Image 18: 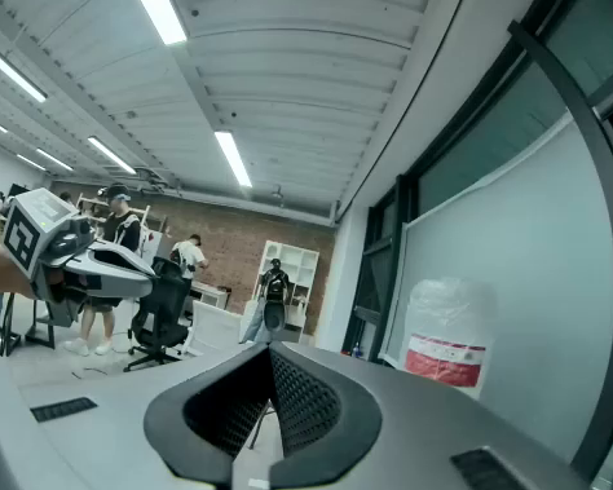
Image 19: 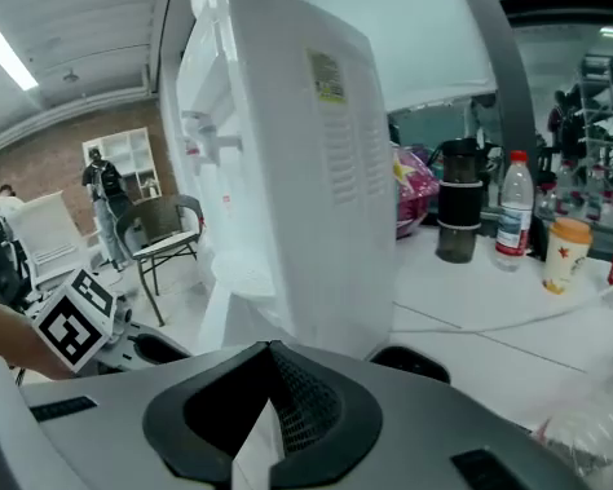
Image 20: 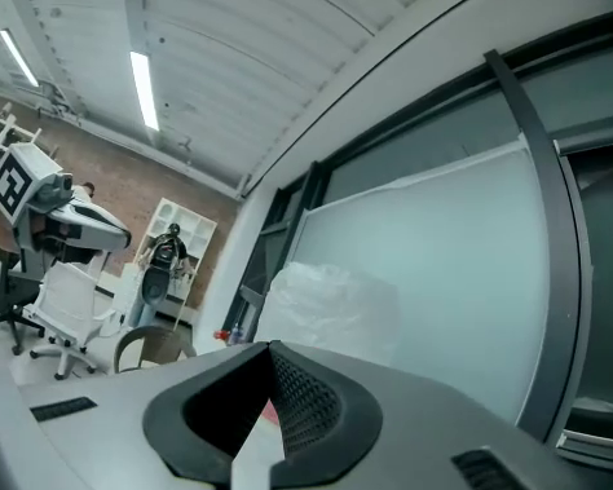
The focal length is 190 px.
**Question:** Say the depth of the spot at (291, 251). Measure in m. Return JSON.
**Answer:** {"value_m": 1.77}

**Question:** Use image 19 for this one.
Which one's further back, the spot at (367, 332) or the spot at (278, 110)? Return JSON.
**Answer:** {"value": "spot at (367, 332)"}

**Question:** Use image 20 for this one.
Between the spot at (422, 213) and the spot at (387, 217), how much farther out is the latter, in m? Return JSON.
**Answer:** {"value_m": 0.19}

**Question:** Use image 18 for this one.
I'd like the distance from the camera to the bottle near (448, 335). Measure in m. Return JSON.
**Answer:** {"value_m": 0.40}

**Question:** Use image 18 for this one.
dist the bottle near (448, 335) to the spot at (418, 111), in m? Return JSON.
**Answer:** {"value_m": 1.65}

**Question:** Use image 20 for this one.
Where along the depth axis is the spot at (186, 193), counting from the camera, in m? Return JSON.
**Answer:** {"value_m": 3.00}

